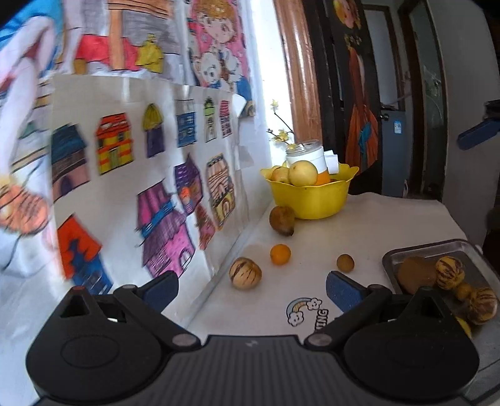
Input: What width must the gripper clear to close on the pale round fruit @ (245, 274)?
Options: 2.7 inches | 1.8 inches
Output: 1.8 inches
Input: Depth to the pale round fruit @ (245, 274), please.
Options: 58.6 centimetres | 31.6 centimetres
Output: 31.6 centimetres
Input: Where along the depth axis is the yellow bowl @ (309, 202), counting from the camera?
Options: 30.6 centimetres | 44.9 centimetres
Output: 44.9 centimetres
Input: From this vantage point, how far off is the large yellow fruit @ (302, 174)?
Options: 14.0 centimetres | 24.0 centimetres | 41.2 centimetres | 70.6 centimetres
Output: 41.2 centimetres
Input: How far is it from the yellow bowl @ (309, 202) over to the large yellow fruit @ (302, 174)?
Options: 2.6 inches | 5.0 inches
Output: 2.6 inches
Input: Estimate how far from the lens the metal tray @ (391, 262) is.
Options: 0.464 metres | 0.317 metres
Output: 0.317 metres
